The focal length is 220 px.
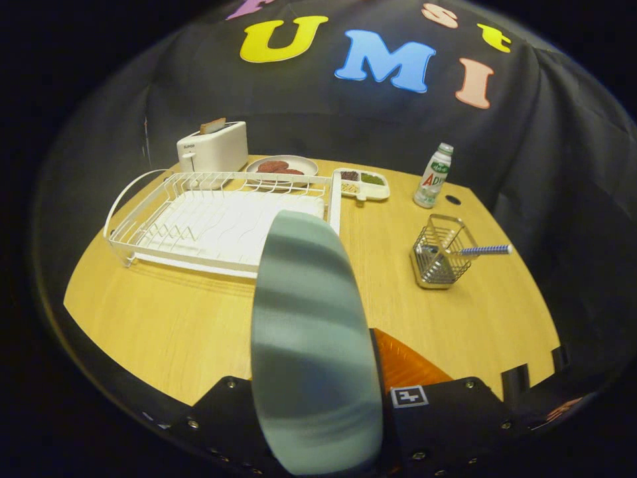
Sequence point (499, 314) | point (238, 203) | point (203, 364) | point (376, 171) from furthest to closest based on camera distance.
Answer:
point (376, 171)
point (238, 203)
point (499, 314)
point (203, 364)

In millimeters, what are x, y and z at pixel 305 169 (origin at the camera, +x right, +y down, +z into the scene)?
(-45, -241, 631)

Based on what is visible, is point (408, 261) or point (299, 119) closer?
point (408, 261)

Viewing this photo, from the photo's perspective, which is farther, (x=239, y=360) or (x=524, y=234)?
(x=524, y=234)

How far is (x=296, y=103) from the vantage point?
65.2 cm

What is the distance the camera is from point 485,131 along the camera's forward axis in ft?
2.004

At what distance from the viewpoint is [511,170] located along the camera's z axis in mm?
652

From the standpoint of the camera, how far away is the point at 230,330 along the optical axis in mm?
248

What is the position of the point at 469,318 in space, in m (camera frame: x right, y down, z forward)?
(0.232, 0.145, 0.258)

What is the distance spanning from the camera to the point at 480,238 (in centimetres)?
44.0

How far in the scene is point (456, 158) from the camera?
73.6cm

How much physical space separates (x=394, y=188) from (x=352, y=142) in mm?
311

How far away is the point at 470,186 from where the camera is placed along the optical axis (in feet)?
2.653

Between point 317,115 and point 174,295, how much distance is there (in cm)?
77.3

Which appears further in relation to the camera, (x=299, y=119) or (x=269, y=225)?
(x=299, y=119)

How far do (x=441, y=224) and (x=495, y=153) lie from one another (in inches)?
30.89

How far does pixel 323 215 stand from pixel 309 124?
51.0cm

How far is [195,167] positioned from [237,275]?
1.096ft

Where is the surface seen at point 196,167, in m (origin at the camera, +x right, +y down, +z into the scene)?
(-0.304, -0.197, 0.442)

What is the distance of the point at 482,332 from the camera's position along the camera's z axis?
23.2cm

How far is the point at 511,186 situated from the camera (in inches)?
26.41

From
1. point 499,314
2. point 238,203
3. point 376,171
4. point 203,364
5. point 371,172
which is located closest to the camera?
point 203,364

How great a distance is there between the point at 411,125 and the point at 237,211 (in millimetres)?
721
